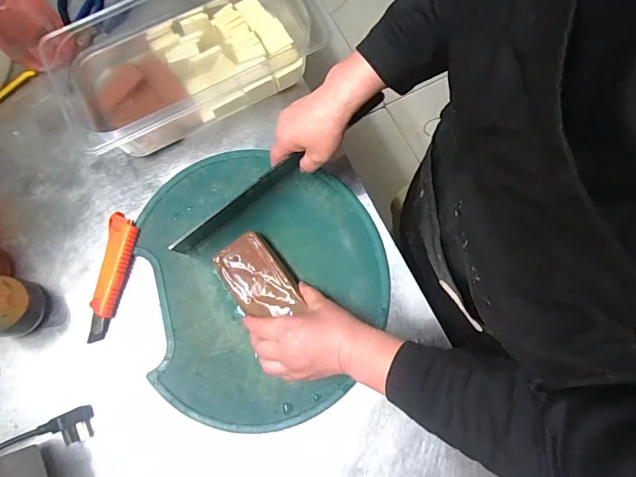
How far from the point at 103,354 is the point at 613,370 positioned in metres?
0.531

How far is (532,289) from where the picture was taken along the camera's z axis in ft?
0.805

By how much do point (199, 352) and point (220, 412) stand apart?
7.1 cm

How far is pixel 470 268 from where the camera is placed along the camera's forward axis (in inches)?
11.91

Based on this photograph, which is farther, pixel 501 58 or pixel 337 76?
pixel 337 76

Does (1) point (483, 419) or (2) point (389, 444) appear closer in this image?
(1) point (483, 419)

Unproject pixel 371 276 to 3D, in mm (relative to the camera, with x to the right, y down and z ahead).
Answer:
(65, 46, 532)

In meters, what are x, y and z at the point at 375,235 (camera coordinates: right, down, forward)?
(0.072, -0.004, 0.542)

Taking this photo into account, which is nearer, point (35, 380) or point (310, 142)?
point (310, 142)

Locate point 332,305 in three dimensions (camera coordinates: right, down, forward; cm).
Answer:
(1.5, 7.1, 45.9)

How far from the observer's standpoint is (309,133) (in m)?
0.441

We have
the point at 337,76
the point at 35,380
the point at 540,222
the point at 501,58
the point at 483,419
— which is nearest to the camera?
the point at 540,222

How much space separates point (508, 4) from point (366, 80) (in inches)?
6.71

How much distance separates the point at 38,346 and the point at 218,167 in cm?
31.1

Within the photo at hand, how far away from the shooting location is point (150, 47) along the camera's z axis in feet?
1.848

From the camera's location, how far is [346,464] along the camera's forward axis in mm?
493

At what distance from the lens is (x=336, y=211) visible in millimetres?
551

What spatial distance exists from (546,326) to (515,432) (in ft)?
0.425

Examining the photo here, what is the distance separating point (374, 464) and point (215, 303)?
0.257 meters

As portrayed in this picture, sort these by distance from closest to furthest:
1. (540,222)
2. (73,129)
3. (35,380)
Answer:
(540,222) → (35,380) → (73,129)

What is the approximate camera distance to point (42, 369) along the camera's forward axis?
52.1 centimetres

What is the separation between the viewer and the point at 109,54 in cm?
55.7

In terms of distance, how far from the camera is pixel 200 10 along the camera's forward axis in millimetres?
566
